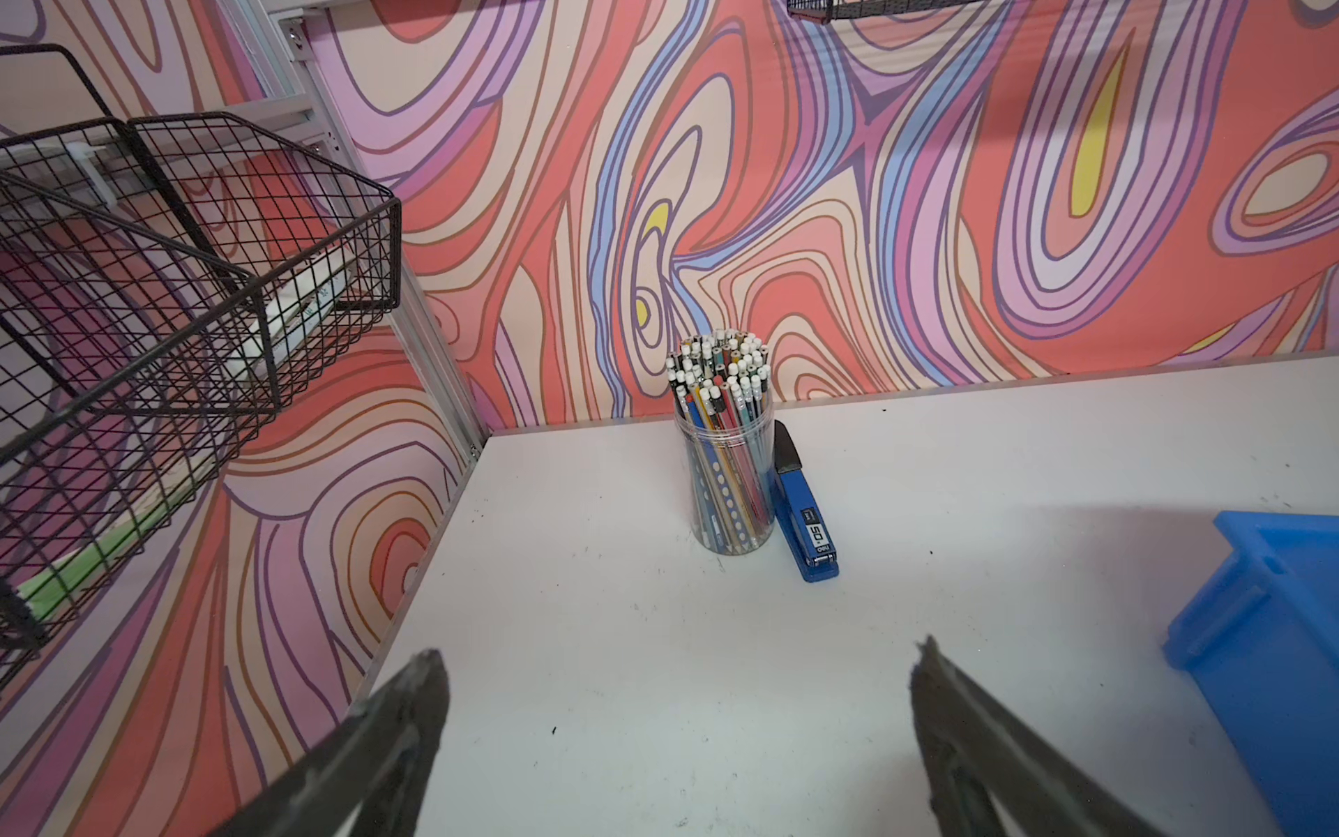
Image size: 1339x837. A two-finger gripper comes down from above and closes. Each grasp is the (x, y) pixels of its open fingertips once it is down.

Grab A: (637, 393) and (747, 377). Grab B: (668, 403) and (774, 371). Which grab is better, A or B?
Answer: B

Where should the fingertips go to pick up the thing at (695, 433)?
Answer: [[662, 390], [776, 383]]

